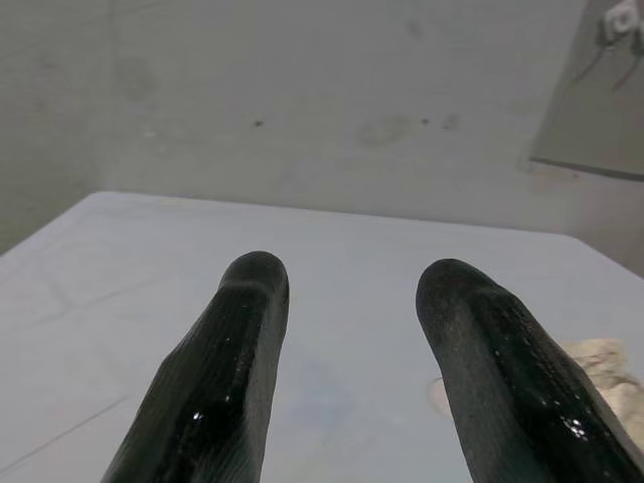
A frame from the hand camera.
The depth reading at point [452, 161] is 29.7 inches.
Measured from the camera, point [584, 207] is 30.9 inches away.
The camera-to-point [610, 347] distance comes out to 10.9 inches.
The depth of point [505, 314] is 2.9 inches.
